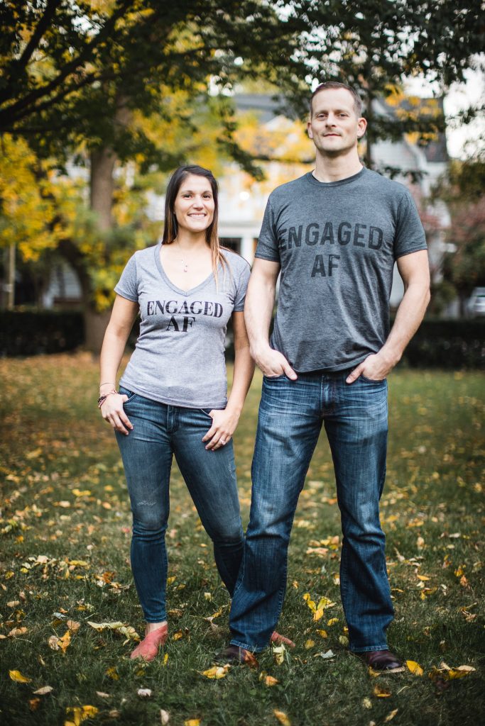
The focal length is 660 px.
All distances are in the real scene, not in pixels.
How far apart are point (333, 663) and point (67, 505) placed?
3162 mm

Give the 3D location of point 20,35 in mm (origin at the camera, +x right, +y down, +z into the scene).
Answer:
(-1773, -2623, 5258)

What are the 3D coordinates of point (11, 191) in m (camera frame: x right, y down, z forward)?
(-4.13, -3.07, 11.71)

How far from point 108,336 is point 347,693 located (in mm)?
1911

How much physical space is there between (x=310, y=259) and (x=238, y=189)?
21017 millimetres

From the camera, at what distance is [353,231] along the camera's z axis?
9.05ft

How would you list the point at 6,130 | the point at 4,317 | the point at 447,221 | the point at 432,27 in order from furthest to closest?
the point at 447,221
the point at 4,317
the point at 6,130
the point at 432,27

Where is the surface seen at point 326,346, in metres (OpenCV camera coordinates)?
(0.36, -0.07, 2.79)

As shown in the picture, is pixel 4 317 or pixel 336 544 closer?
pixel 336 544

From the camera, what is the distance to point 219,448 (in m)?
2.97

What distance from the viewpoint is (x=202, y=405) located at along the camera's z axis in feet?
9.59

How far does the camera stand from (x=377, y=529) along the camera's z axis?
9.50ft

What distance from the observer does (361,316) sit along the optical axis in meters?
2.80

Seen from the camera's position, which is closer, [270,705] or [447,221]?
[270,705]

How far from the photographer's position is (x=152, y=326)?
2.96 metres

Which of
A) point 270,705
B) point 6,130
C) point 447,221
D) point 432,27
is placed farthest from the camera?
point 447,221

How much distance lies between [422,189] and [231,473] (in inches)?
880

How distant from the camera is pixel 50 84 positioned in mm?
6023

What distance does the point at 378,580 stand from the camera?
9.59 feet

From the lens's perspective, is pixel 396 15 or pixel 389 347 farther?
pixel 396 15

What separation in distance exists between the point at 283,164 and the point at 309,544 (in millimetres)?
14274

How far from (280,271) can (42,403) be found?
8482mm

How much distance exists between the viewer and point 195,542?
4773 millimetres
